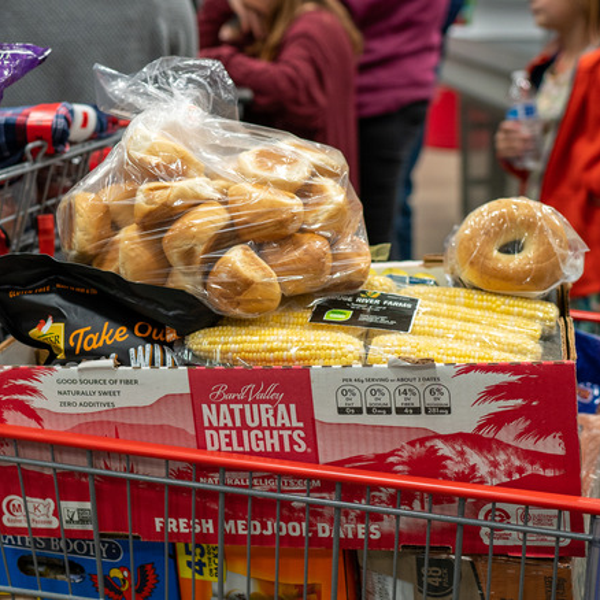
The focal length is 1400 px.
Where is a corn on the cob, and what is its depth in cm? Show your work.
Location: (274, 345)
Edges: (185, 343), (363, 348)
Size in the image = √((363 - 185)² + (348 - 343)²) = 178 px
Real size ≈ 15.6 cm
Depth = focal length · real size / size in the image = 1400 · 15.6 / 178 = 122.7 cm
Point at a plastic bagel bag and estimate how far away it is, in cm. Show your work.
Location: (213, 196)
Edges: (111, 152), (369, 267)
Size in the image = √((369 - 111)² + (267 - 152)²) = 282 px
Real size ≈ 25.9 cm
Depth = focal length · real size / size in the image = 1400 · 25.9 / 282 = 128.6 cm
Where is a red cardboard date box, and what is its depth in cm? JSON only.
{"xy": [286, 426], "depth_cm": 120.4}
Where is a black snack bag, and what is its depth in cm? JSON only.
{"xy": [85, 308], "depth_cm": 128.2}
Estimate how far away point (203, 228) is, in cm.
124.5
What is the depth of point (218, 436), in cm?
121.5
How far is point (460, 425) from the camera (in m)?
1.18
